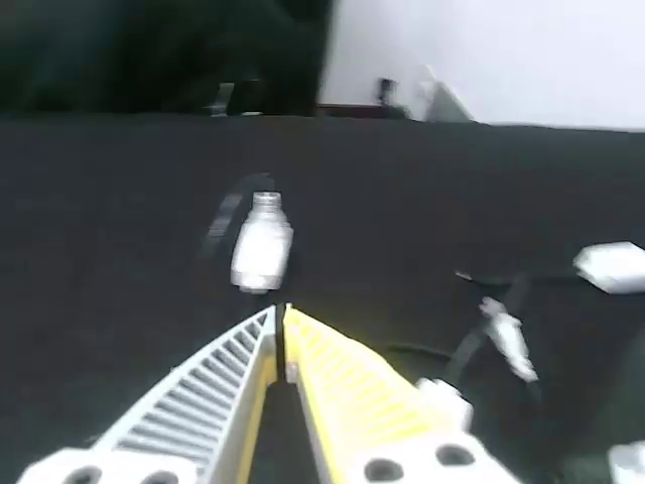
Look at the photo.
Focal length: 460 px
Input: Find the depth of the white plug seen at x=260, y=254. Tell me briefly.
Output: Estimated at 31.2 centimeters.
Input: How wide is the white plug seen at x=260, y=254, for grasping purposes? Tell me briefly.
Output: 3.7 centimeters, roughly.
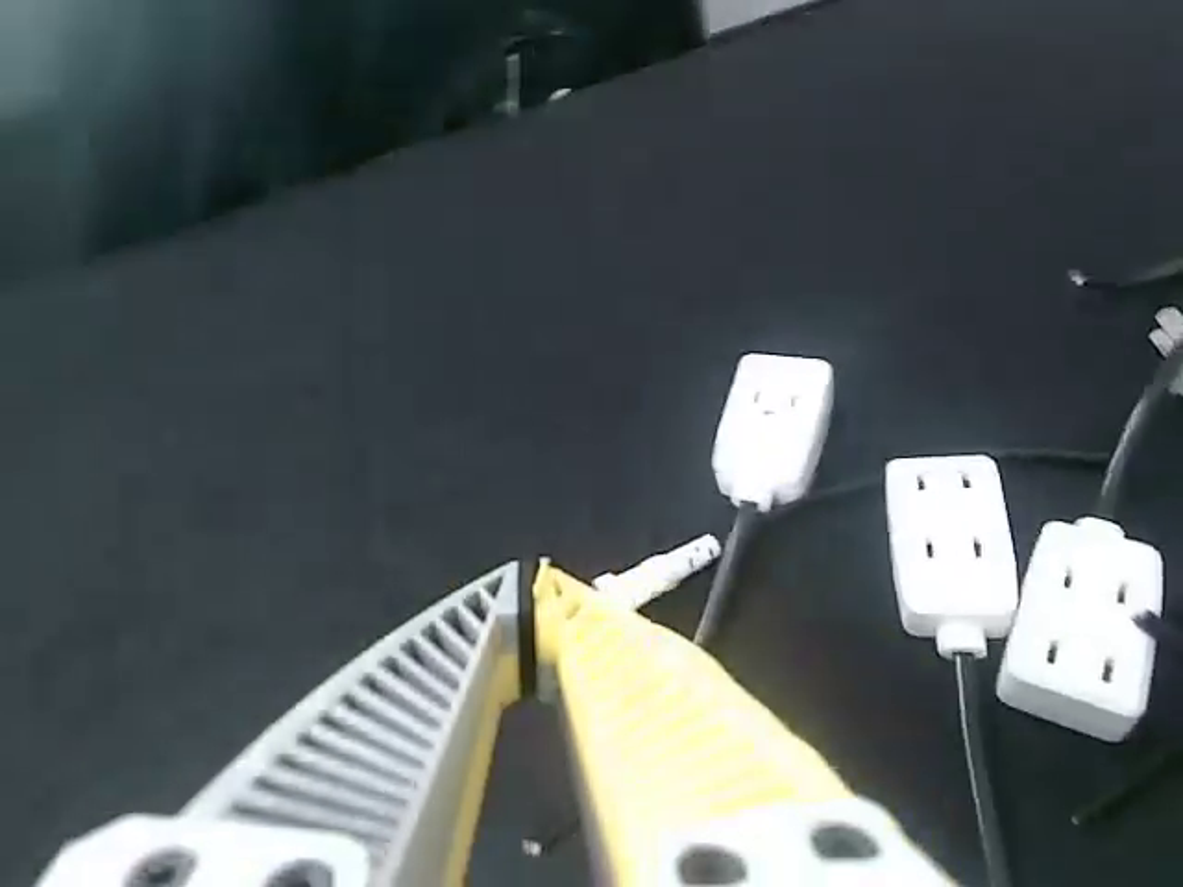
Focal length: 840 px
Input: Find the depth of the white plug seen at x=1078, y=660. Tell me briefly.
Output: Estimated at 20.2 centimeters.
